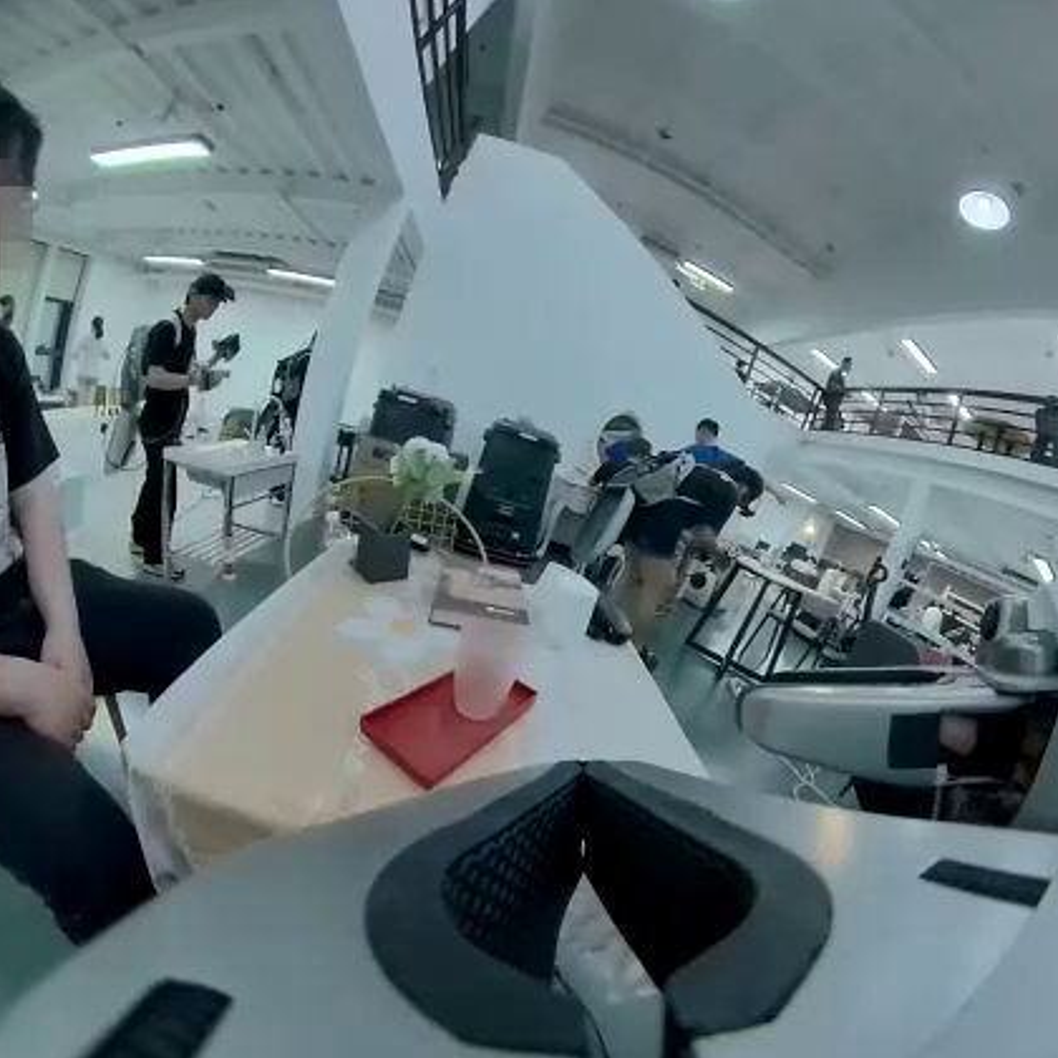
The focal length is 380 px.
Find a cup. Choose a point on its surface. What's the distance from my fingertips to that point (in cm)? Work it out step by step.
Where the fingertips would meet: pixel (603, 753), depth ≈ 11.0 cm
Cup: pixel (487, 651), depth ≈ 39.8 cm
Ahead = object depth − fingertip depth = 39.8 − 11.0 = 28.8 cm
Right of the fingertips ≈ -10.5 cm
Down from the fingertips ≈ 2.4 cm
Total distance = √(ahead² + right² + down²) = √(28.8² + (-10.5)² + 2.4²) = 30.7 cm
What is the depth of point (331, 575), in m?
0.591
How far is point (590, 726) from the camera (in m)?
0.472
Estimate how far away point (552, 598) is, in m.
0.652
